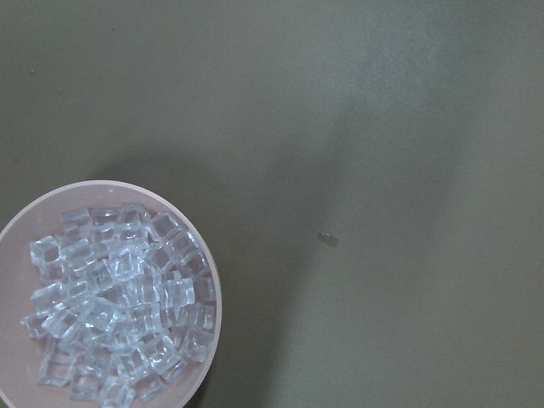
Q: Report the depth value at the spot at pixel column 435, row 187.
A: The camera sees the spot at pixel column 435, row 187 at a depth of 38.3 cm.
Q: Has the spot at pixel column 422, row 220 got more than 27 cm of space between it and the camera?
A: yes
Q: From the camera, how far is the spot at pixel column 322, row 65?
A: The camera is separated from the spot at pixel column 322, row 65 by 40.7 cm.
Q: Tell me how far into the scene the spot at pixel column 11, row 190 sits, measured from the camera.
A: In this image, the depth of the spot at pixel column 11, row 190 is roughly 42.3 cm.
